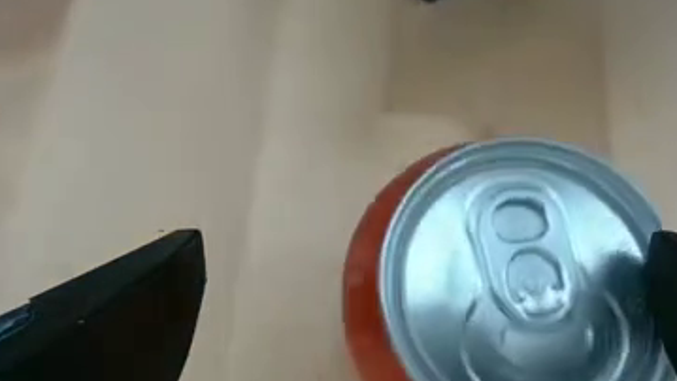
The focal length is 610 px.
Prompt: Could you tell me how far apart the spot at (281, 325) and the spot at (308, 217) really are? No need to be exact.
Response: 4 cm

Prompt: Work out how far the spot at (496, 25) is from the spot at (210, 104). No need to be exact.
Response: 13 cm

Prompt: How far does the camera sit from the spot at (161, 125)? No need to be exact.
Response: 24 cm

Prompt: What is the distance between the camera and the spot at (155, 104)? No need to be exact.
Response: 25 cm

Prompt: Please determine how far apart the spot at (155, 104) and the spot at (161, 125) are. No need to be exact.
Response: 1 cm

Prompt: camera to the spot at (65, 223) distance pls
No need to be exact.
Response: 23 cm

